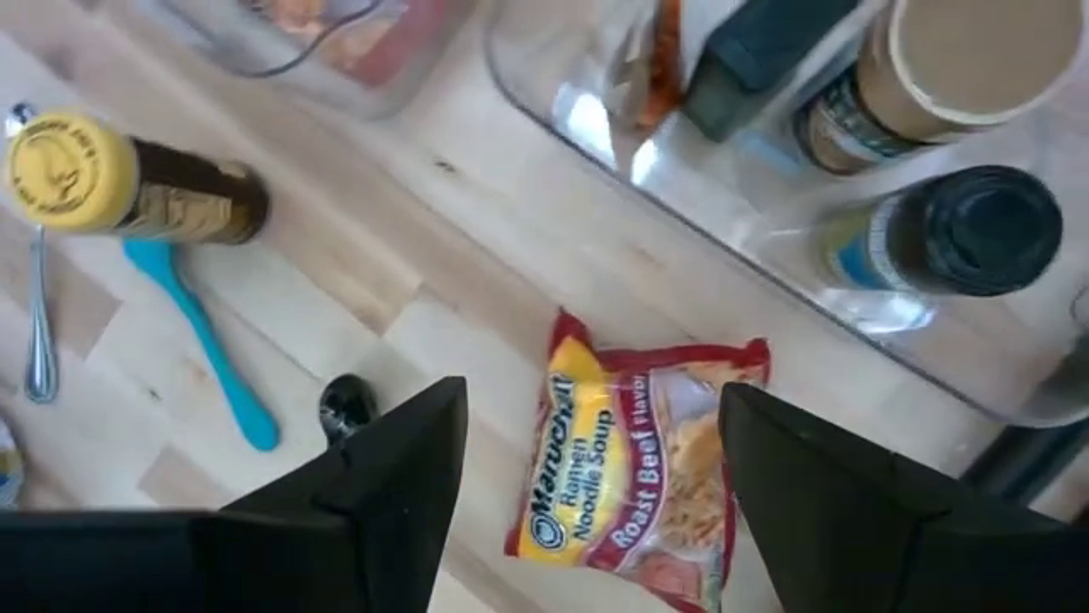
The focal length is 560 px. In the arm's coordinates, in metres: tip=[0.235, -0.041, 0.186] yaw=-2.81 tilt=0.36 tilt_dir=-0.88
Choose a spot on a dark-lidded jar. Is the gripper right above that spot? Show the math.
Dark-lidded jar: pixel (958, 235)
Spot straight below the gripper: (611, 333)
Gap right in the image: about 0.117 m
Gap up in the image: about 0.042 m
Image right, in the arm's axes = (cos(yaw), sin(yaw)) = (cos(-2.81), sin(-2.81)) = (-0.946, -0.326)
Image up, in the arm's axes = (-sin(yaw), cos(yaw)) = (0.326, -0.946)
Move = gap right * image right + gap up * image up = 0.117 * (-0.946, -0.326) + 0.042 * (0.326, -0.946) = (-0.097, -0.078) m
Goal = tip + move = (0.235, -0.041) + (-0.097, -0.078) = (0.138, -0.119) m
Length of the move = sqrt((-0.097)^2 + (-0.078)^2) = 0.124 m
Lined up (within 0.02 m)? 0.124 >= 0.02, so no
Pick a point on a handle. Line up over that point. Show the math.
Handle: pixel (256, 419)
Spot straight below the gripper: (611, 333)
Gap right in the image: about -0.210 m
Gap up in the image: about -0.055 m
Image right, in the arm's axes = (cos(yaw), sin(yaw)) = (cos(-2.81), sin(-2.81)) = (-0.946, -0.326)
Image up, in the arm's axes = (-sin(yaw), cos(yaw)) = (0.326, -0.946)
Move = gap right * image right + gap up * image up = -0.210 * (-0.946, -0.326) + (-0.055) * (0.326, -0.946) = (0.181, 0.120) m
Goal = tip + move = (0.235, -0.041) + (0.181, 0.120) = (0.416, 0.079) m
Length of the move = sqrt(0.181^2 + 0.120^2) = 0.217 m
Lined up to begin with (within 0.02 m)? 0.217 >= 0.02, so no
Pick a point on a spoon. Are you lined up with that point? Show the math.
Spoon: pixel (39, 382)
Spot straight below the gripper: (611, 333)
Gap right in the image: about -0.363 m
Gap up in the image: about -0.037 m
Image right, in the arm's axes = (cos(yaw), sin(yaw)) = (cos(-2.81), sin(-2.81)) = (-0.946, -0.326)
Image up, in the arm's axes = (-sin(yaw), cos(yaw)) = (0.326, -0.946)
Move = gap right * image right + gap up * image up = -0.363 * (-0.946, -0.326) + (-0.037) * (0.326, -0.946) = (0.331, 0.153) m
Goal = tip + move = (0.235, -0.041) + (0.331, 0.153) = (0.566, 0.112) m
Length of the move = sqrt(0.331^2 + 0.153^2) = 0.365 m
Lined up (within 0.02 m)? 0.365 >= 0.02, so no
